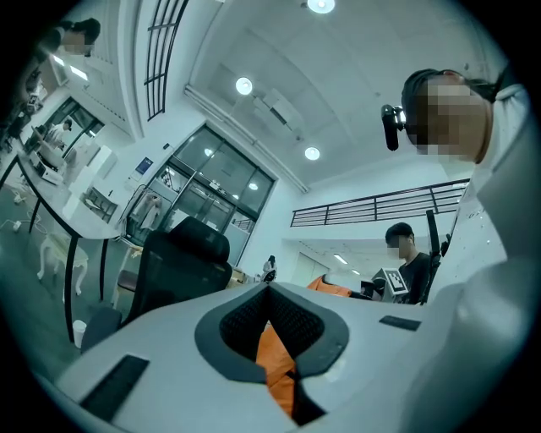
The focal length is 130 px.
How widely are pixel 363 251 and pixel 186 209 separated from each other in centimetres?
611.0

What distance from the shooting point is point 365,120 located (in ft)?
10.433

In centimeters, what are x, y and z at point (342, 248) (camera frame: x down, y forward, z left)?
(118.1, 441.8, -268.1)

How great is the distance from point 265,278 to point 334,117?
5797 millimetres

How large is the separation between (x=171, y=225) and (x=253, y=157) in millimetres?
3744

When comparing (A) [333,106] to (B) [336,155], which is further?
(B) [336,155]

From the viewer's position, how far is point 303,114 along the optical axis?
12.882ft

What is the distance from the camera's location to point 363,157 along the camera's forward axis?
4.275 metres

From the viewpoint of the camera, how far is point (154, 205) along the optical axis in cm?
248.7

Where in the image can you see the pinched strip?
(275, 360)

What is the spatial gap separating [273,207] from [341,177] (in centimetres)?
308.7

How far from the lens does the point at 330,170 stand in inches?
205.96

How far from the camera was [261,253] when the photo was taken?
456.2cm

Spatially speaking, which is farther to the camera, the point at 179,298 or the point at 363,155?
the point at 363,155

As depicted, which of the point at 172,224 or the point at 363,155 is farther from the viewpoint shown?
the point at 363,155

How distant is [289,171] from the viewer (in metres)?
5.119

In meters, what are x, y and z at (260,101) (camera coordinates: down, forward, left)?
(-3.692, 3.278, 0.353)

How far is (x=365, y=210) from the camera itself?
3.306 m
